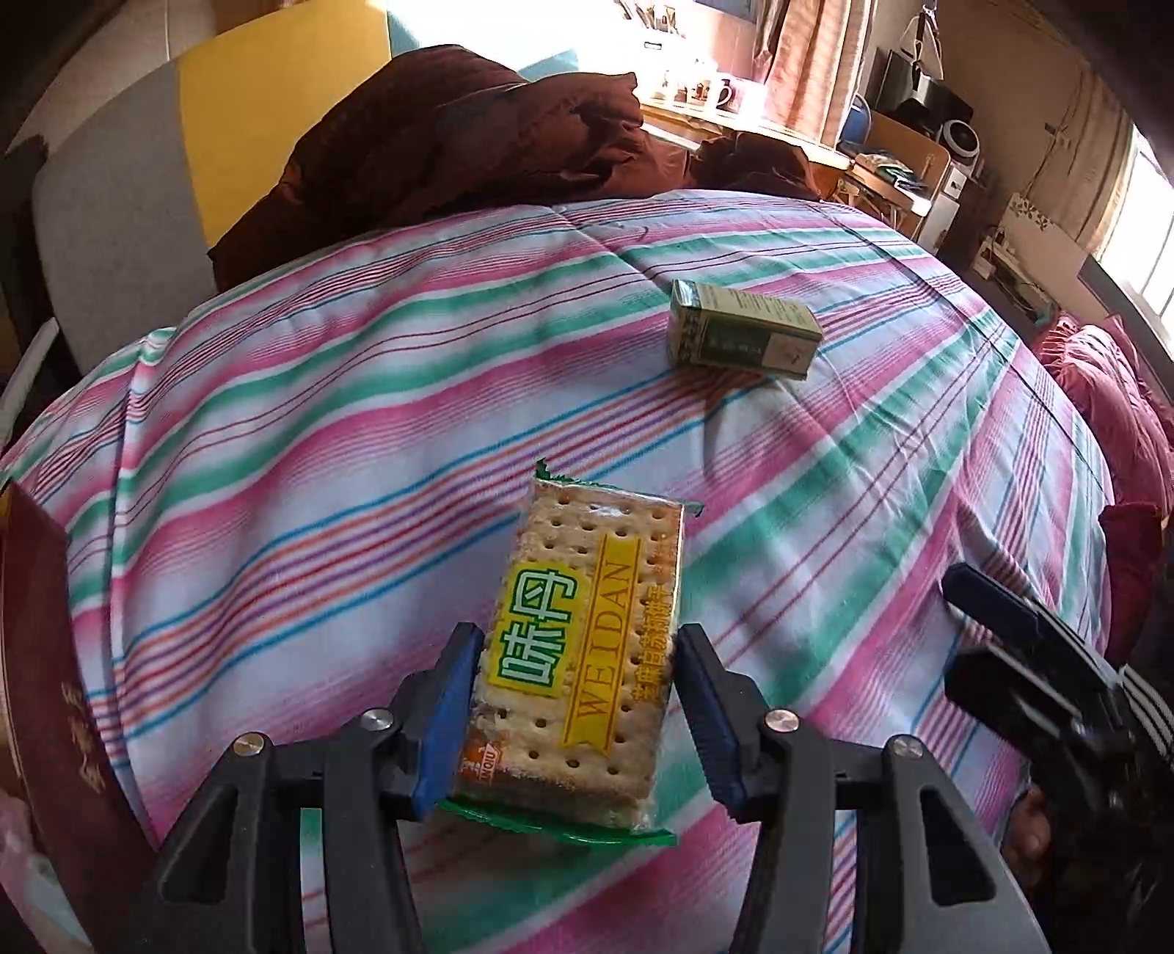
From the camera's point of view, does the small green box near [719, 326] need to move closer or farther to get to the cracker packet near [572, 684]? closer
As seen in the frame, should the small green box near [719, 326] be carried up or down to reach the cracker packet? down
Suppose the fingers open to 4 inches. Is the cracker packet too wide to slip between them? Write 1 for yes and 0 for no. 0
